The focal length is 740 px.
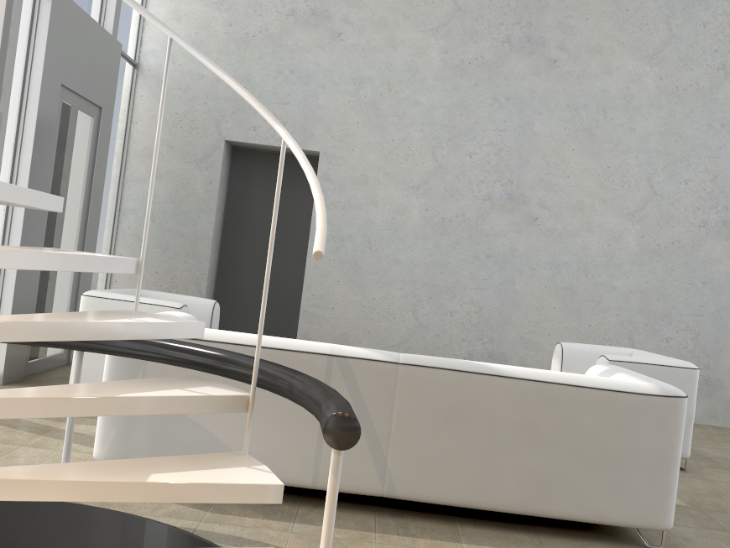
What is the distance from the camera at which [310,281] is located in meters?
6.99

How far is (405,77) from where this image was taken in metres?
6.96

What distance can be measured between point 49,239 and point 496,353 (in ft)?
13.0

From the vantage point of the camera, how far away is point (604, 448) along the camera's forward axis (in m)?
3.24

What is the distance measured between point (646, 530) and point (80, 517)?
2.53 meters

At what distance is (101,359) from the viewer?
15.5 feet

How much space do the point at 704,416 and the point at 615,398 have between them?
434 centimetres

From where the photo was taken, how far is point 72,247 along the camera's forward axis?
5.93m

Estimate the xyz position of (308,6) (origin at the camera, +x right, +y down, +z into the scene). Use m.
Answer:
(-0.53, -2.52, 6.97)

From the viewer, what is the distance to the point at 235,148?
7.34 metres

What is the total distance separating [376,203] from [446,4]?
6.53ft

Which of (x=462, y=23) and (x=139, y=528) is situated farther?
(x=462, y=23)

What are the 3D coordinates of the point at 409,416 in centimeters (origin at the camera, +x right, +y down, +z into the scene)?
(20, 62, 325)

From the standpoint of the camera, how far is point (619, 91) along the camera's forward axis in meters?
6.94

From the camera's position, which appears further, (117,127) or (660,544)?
(117,127)

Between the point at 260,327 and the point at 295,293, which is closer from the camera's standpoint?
the point at 260,327

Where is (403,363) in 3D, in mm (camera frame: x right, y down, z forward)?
(167, 391, 3249)

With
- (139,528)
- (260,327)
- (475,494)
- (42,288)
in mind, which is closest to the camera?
(260,327)

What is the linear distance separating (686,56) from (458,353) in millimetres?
3535

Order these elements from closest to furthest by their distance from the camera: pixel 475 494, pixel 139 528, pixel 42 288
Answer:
pixel 139 528
pixel 475 494
pixel 42 288

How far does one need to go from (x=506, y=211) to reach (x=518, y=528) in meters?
4.06

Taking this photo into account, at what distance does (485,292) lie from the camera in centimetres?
697

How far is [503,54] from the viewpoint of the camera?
22.8 ft
